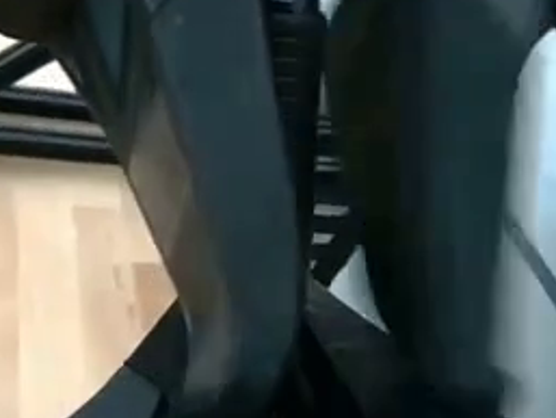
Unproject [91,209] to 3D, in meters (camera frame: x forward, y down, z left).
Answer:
(0.574, 0.000, 0.157)

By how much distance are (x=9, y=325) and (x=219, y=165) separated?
44.4cm

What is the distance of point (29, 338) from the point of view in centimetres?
46.8

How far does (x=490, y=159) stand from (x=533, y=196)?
2393mm

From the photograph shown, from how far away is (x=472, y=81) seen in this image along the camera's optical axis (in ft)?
0.247

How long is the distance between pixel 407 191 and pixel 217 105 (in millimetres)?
22

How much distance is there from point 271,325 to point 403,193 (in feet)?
0.064

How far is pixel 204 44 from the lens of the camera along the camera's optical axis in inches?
2.88

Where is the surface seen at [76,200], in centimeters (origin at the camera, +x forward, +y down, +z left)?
(57.5, -0.7, 17.0)

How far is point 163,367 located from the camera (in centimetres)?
7.3

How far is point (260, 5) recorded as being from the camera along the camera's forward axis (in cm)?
7.6

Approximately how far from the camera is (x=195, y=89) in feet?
0.239

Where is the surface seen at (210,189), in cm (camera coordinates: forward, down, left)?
(7.2, -0.2, 0.7)

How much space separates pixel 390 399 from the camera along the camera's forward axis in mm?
70

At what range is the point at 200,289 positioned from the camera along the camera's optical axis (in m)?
0.075

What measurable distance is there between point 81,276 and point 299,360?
0.464 metres

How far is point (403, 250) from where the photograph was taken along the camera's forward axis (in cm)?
7.5

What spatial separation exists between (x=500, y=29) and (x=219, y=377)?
47mm
